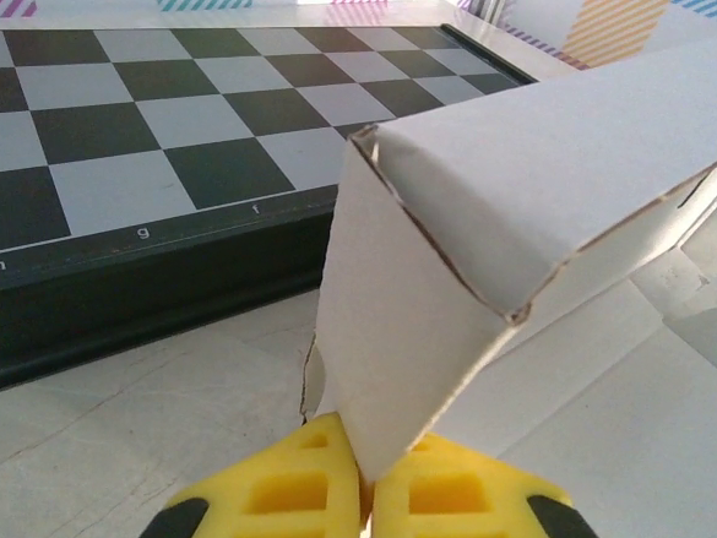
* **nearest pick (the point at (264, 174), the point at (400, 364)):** The point at (400, 364)
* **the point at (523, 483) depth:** 6.7cm
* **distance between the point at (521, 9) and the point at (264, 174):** 57.4cm
